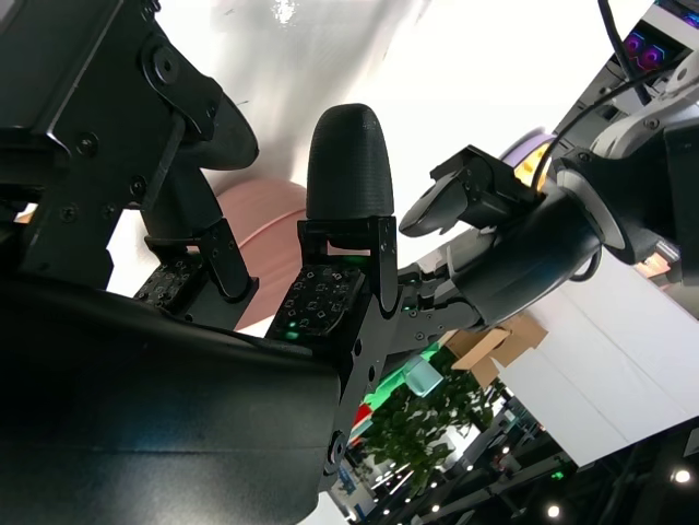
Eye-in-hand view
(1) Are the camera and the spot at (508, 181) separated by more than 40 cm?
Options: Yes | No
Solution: No
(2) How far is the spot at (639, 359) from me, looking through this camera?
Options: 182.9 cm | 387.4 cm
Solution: 182.9 cm
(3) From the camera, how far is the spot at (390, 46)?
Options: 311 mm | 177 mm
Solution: 311 mm
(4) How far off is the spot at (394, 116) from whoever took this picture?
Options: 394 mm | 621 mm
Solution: 394 mm
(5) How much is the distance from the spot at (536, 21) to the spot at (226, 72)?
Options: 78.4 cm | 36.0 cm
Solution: 36.0 cm
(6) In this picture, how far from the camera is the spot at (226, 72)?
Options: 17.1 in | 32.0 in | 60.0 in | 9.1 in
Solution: 9.1 in
